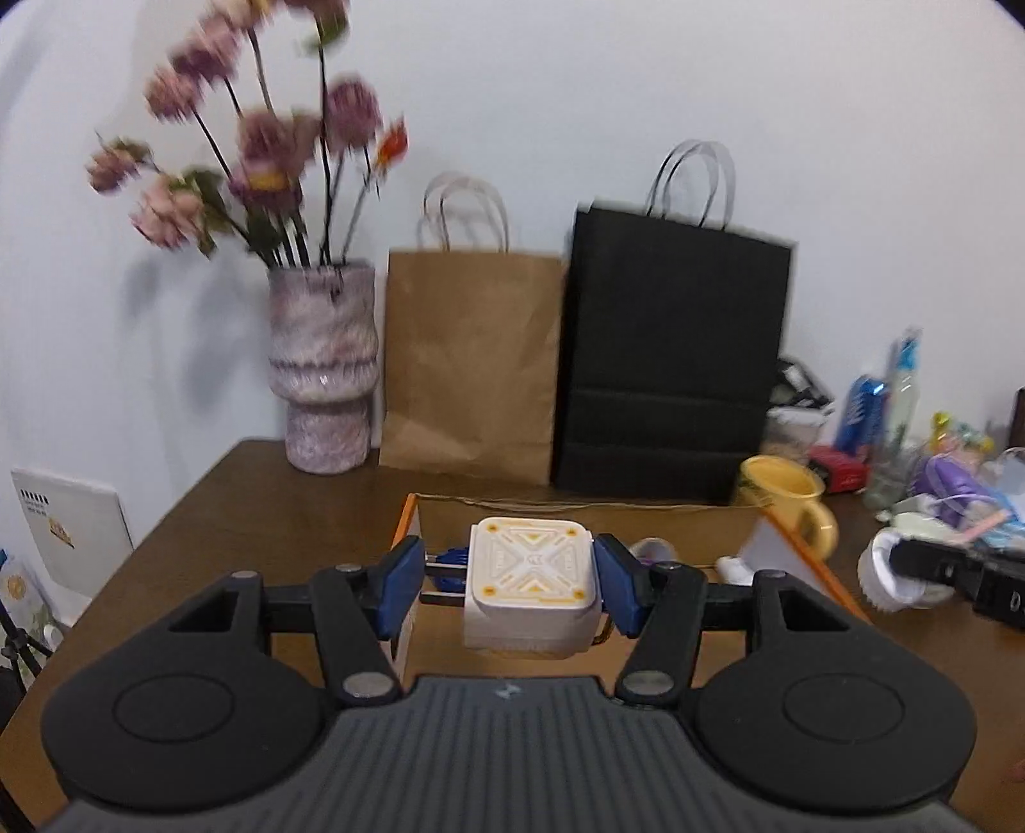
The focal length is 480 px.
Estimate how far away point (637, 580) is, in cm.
11.0
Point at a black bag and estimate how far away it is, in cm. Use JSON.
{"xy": [674, 311], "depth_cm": 48.2}
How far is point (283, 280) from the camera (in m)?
0.442
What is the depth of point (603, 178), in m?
0.522
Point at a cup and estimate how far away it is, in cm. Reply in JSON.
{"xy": [760, 487], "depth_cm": 43.9}
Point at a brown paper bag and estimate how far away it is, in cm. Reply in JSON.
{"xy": [471, 319], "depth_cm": 52.8}
